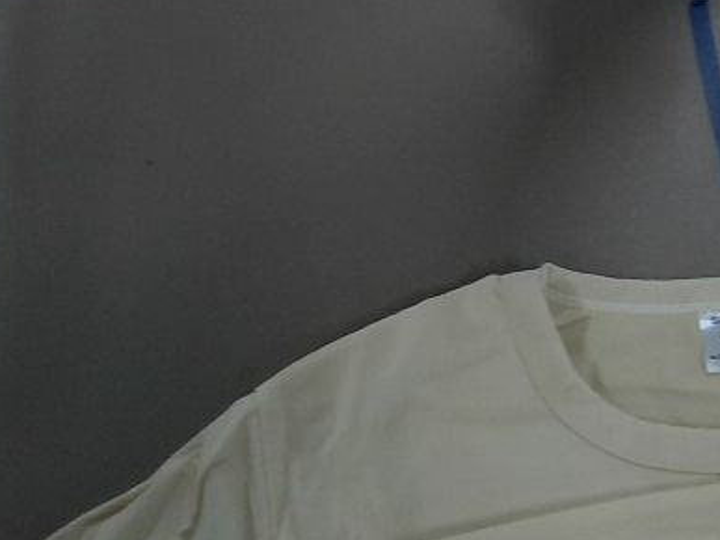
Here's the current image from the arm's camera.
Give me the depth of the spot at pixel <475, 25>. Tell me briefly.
From where the picture was taken, the spot at pixel <475, 25> is about 43.5 centimetres away.
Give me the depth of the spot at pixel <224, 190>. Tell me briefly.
From where the picture was taken, the spot at pixel <224, 190> is about 41.8 centimetres away.
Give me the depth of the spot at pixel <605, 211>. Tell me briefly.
From where the picture was taken, the spot at pixel <605, 211> is about 39.3 centimetres away.
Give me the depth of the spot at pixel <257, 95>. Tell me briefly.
From where the picture was taken, the spot at pixel <257, 95> is about 43.5 centimetres away.
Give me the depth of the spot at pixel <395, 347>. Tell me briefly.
From where the picture was taken, the spot at pixel <395, 347> is about 37.9 centimetres away.
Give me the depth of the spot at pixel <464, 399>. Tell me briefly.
From where the picture was taken, the spot at pixel <464, 399> is about 36.9 centimetres away.
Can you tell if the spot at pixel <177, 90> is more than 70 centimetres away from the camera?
no
